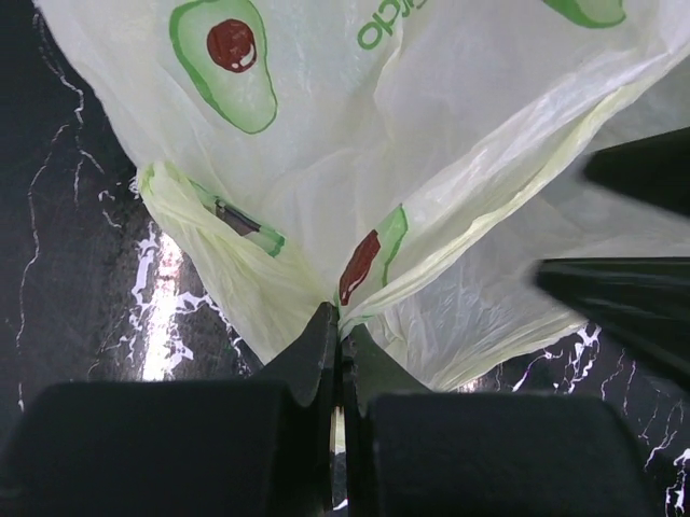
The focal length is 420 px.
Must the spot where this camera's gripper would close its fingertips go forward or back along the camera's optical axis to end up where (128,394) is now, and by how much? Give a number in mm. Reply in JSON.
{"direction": "back", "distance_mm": 115}

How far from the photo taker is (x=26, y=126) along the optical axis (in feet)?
0.763

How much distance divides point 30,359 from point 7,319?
2.6 centimetres

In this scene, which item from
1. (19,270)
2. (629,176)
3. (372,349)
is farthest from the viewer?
(19,270)

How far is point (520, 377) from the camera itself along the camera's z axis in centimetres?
31.2

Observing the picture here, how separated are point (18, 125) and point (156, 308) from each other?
12.7 centimetres

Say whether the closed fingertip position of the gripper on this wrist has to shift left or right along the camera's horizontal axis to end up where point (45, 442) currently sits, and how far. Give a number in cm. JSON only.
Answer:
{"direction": "left", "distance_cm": 2.1}

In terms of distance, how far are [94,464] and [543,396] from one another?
0.118 feet

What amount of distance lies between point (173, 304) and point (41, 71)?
14.9 cm

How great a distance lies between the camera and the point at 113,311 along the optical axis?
251mm

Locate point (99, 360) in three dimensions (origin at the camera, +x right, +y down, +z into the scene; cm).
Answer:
(-14.9, 5.9, 25.1)

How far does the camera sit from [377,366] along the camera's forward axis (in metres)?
0.093

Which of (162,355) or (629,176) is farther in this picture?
(162,355)

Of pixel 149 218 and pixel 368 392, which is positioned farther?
pixel 149 218

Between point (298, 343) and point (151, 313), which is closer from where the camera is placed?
point (298, 343)

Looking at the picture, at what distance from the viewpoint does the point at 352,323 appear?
4.82 inches

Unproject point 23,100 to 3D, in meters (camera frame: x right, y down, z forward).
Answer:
(-0.180, -0.090, 0.231)

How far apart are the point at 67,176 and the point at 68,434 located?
258 millimetres

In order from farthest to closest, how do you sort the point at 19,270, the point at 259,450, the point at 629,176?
the point at 19,270 > the point at 629,176 > the point at 259,450

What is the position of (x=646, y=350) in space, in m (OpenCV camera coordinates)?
(0.093, 0.027, 0.129)

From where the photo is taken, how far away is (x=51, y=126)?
0.235 m

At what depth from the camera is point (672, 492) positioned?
1.157ft

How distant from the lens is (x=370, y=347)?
0.350 feet

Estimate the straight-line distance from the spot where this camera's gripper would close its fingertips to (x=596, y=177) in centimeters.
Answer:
12.1

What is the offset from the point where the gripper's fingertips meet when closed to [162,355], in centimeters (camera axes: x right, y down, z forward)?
(-11.2, 3.9, 10.9)

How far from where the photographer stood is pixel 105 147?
24.2 cm
